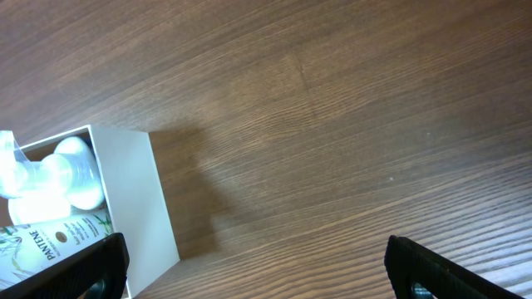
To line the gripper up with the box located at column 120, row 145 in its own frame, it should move 169 mm to the left and 57 mm down.
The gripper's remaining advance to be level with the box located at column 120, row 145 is 215 mm.
